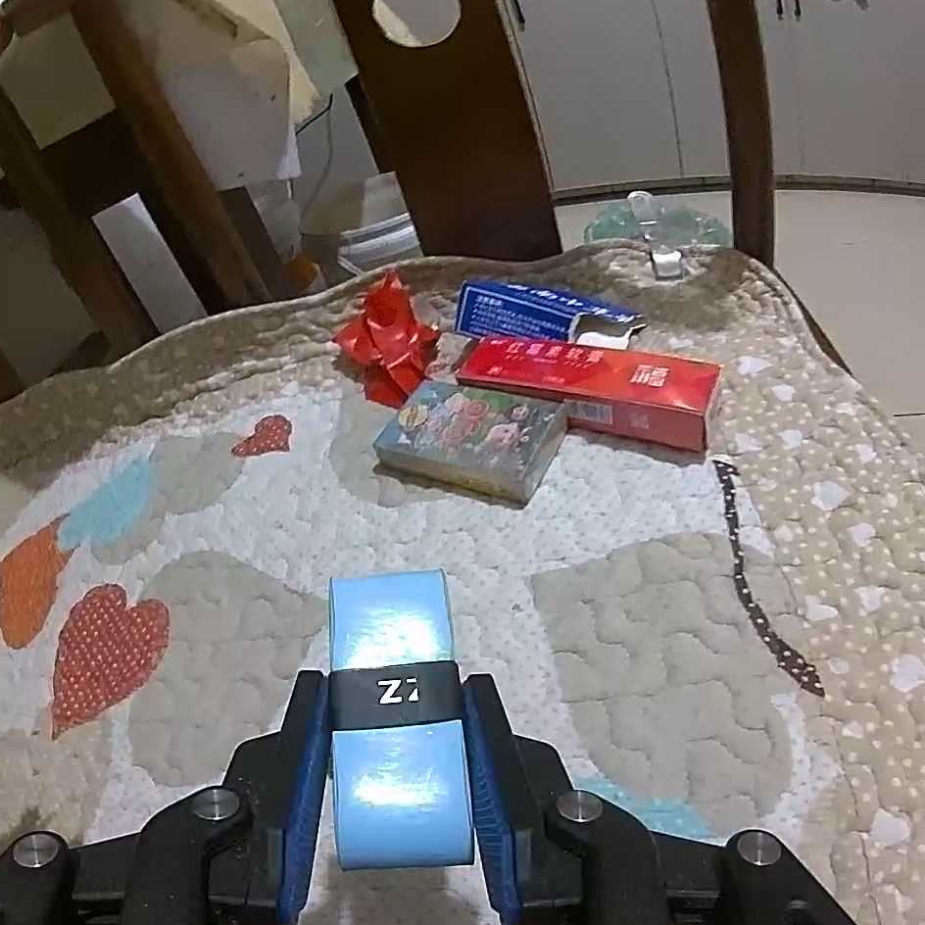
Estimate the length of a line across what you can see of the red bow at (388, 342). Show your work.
Real size ≈ 5.1 cm
Endpoints: (355, 367), (419, 320)
Size in the image = √((419 - 355)² + (367 - 320)²) = 79 px
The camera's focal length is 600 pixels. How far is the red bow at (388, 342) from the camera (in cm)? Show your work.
Depth = focal length × real size / size in the image = 600 × 5.1 / 79 = 38.7 cm
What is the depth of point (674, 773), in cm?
17.5
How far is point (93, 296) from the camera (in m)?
0.38
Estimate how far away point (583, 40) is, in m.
1.01
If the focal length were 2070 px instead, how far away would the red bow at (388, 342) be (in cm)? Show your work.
Depth = focal length × real size / size in the image = 2070 × 5.1 / 79 = 133.6 cm
